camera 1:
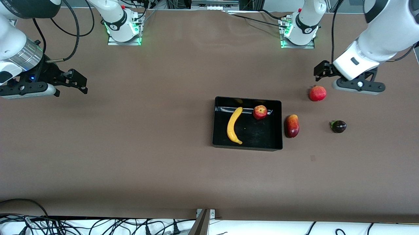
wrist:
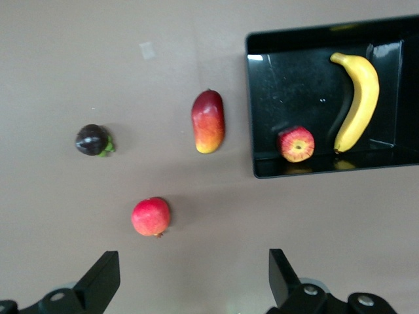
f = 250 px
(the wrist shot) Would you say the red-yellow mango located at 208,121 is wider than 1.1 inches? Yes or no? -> yes
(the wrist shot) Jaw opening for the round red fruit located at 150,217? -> The round red fruit located at 150,217 measures 3.2 inches across.
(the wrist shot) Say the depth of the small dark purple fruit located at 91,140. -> The small dark purple fruit located at 91,140 sits 19.1 inches from the camera.
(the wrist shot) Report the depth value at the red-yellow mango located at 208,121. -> The z-distance from the camera to the red-yellow mango located at 208,121 is 18.4 inches.
